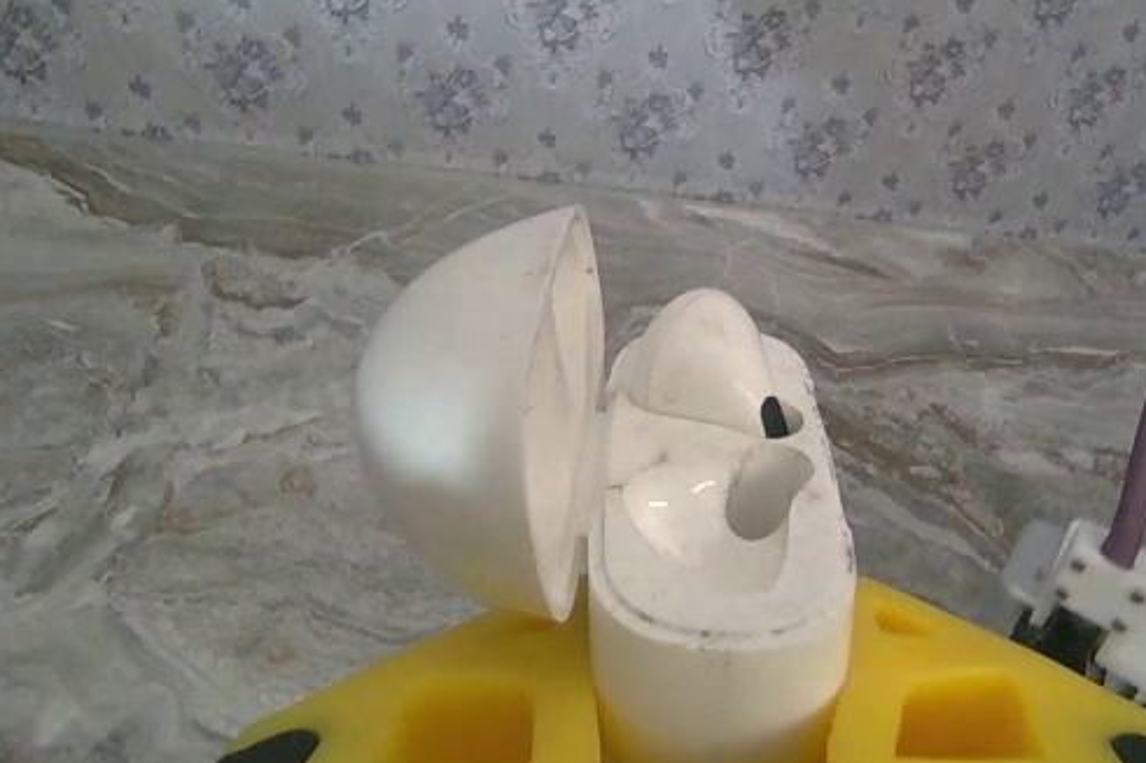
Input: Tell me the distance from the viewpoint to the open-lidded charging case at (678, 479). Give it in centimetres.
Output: 7.5 cm, roughly.
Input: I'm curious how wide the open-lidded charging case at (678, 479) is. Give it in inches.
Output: Around 1.9 in, I'd say.
